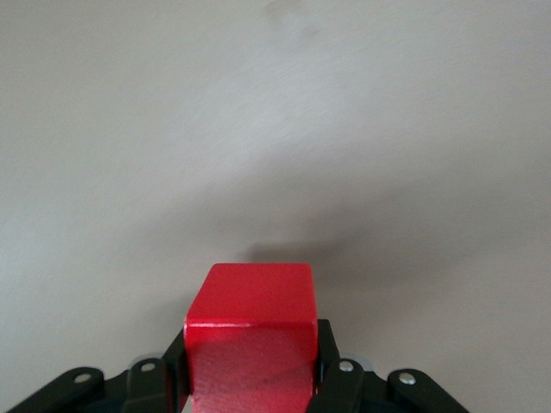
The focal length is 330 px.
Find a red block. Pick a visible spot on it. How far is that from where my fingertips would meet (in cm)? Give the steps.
Where the fingertips would meet: pixel (257, 336), depth ≈ 16.4 cm
Red block: pixel (251, 320), depth ≈ 11.9 cm
Ahead = object depth - fingertip depth = 11.9 - 16.4 = -4.5 cm
Right of the fingertips ≈ 0.1 cm
Down from the fingertips ≈ -2.3 cm
Straight-line distance = √(ahead² + right² + down²) = √((-4.5)² + 0.1² + (-2.3)²) = 5.1 cm
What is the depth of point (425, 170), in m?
0.20
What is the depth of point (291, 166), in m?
0.20
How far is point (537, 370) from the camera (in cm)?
21.4
